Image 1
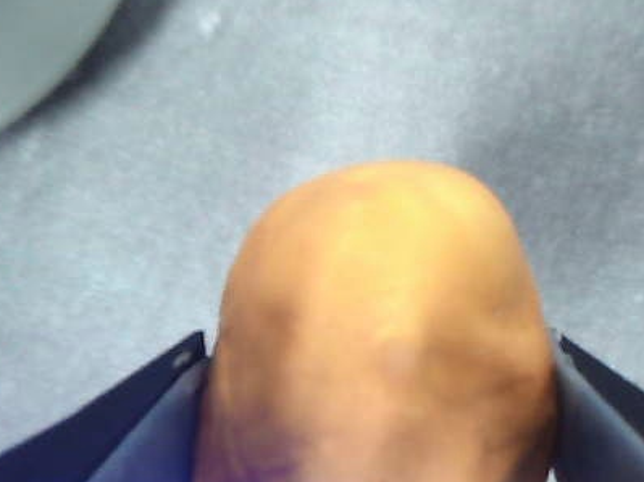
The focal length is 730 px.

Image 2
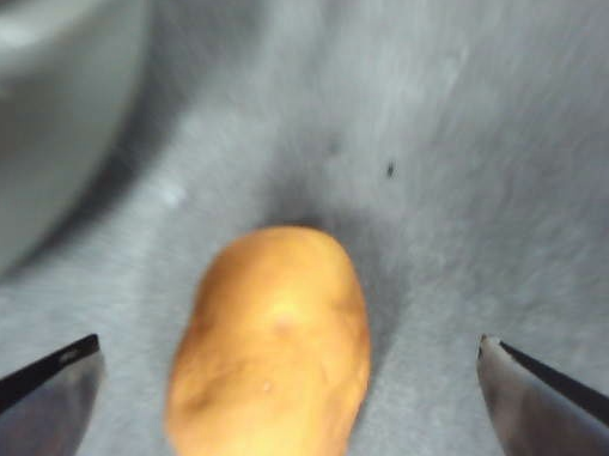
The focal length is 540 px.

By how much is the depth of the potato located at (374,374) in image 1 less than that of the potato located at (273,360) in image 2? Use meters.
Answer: 0.040m.
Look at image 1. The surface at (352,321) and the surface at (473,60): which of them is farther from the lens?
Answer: The surface at (473,60).
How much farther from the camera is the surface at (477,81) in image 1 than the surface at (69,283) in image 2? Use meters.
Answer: 0.049m.
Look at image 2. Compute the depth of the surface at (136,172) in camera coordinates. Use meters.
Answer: About 0.220m.
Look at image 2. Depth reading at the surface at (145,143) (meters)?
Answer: About 0.222m.
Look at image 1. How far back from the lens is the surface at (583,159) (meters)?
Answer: About 0.257m.
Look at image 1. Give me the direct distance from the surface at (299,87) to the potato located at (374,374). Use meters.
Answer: About 0.189m.
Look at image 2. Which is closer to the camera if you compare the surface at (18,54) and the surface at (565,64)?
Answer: The surface at (18,54).
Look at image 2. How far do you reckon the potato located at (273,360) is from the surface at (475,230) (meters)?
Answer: About 0.110m.
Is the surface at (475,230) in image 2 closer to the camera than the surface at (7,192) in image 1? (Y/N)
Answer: Y.
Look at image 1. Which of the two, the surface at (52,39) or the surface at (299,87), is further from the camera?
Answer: The surface at (299,87).
